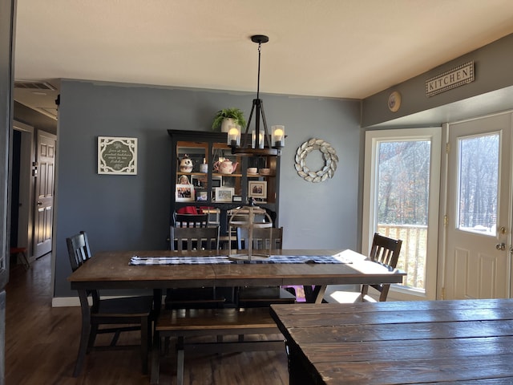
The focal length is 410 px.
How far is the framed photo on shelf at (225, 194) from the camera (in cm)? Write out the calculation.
Edge pixels: (214, 194), (234, 194)
Real span ~ 20.7 cm
Apparent span = 234 - 214 = 20 px
Distance from the camera = focal length * real span / apparent span = 410 * 20.7 / 20 = 424.4 cm
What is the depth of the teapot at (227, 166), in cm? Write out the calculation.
Edge pixels: (213, 164), (238, 164)
Real span ~ 26.2 cm
Apparent span = 238 - 213 = 25 px
Distance from the camera = focal length * real span / apparent span = 410 * 26.2 / 25 = 429.7 cm
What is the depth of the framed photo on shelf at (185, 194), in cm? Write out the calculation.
Edge pixels: (175, 193), (194, 193)
Real span ~ 20.8 cm
Apparent span = 194 - 175 = 19 px
Distance from the camera = focal length * real span / apparent span = 410 * 20.8 / 19 = 448.8 cm
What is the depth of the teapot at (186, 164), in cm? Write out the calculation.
Edge pixels: (186, 154), (186, 172)
Real span ~ 19.3 cm
Apparent span = 172 - 154 = 18 px
Distance from the camera = focal length * real span / apparent span = 410 * 19.3 / 18 = 439.6 cm
